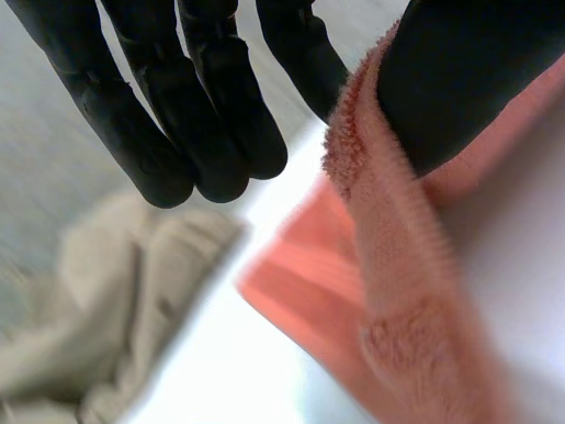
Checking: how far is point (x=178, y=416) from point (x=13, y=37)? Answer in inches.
19.3in
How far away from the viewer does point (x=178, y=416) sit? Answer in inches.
14.9in
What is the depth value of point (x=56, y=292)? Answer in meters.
0.419m
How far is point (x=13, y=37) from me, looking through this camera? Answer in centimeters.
52.3cm
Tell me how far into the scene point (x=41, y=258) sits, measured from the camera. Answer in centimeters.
56.5cm
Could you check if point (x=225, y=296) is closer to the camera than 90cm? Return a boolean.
true
